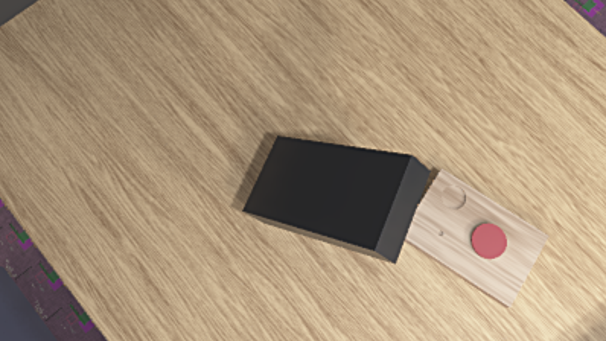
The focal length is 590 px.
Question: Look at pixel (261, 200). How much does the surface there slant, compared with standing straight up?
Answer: roughly 49°

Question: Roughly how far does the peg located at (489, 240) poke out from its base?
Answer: roughly 0.7 centimeters

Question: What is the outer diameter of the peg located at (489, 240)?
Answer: roughly 5.2 centimeters

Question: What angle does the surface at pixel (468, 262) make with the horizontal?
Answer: roughly 0°

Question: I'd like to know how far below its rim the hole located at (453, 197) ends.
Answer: roughly 0.3 centimeters

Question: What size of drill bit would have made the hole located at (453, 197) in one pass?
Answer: roughly 3.7 centimeters

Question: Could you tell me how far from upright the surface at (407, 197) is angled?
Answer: roughly 41°

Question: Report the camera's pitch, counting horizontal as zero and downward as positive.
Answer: roughly 77°

